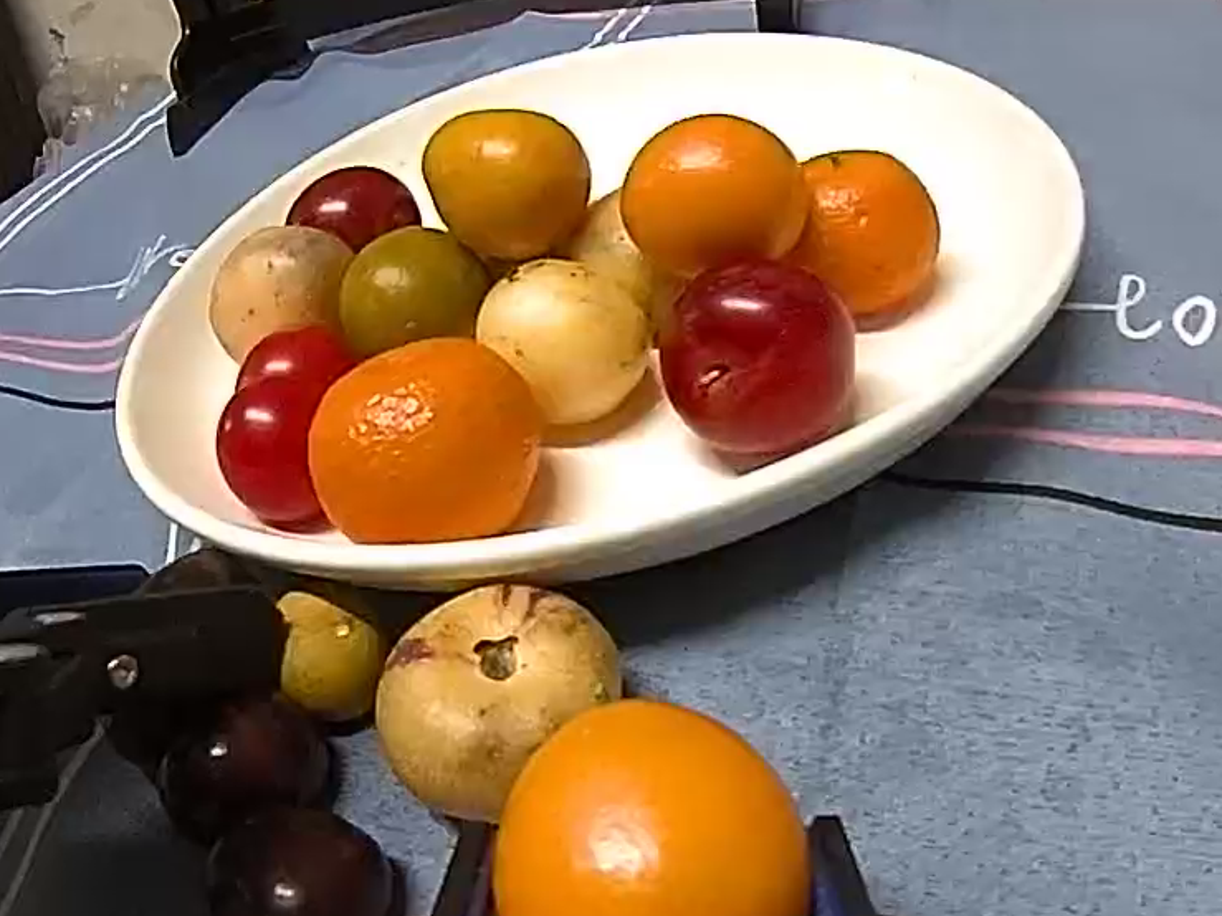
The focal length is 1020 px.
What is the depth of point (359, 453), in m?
0.184
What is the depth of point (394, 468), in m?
0.183
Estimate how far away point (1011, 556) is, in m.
0.183
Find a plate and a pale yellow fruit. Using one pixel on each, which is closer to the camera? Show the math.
Plate: pixel (620, 478), depth: about 21.4 cm
Pale yellow fruit: pixel (491, 672), depth: about 15.9 cm
Comparison: 15.9 < 21.4
Closer to the camera: pale yellow fruit
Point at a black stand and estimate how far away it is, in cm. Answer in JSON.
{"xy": [243, 38], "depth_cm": 51.7}
